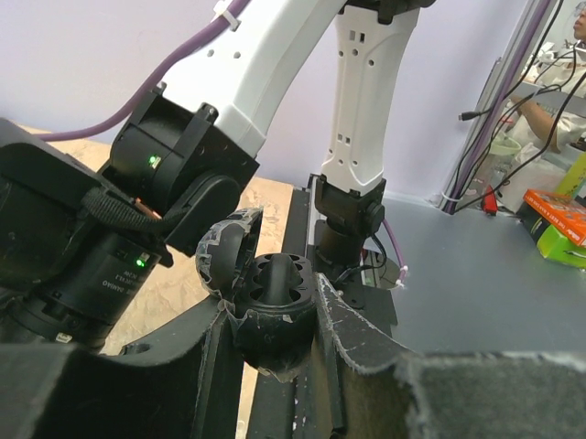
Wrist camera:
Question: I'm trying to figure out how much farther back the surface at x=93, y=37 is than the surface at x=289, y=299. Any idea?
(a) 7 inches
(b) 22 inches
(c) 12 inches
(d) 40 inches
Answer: (b)

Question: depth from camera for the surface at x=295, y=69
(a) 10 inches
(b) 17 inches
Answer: (a)

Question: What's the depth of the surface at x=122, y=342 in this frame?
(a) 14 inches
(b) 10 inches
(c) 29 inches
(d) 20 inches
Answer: (a)

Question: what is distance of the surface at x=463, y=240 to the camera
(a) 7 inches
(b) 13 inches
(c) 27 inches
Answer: (c)

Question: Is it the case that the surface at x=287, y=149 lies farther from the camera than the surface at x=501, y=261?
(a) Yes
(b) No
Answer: (a)

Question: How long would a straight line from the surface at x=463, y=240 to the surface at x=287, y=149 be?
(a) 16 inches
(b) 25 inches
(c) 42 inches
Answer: (a)

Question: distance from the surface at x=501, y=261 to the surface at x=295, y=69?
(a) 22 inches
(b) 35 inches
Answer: (a)

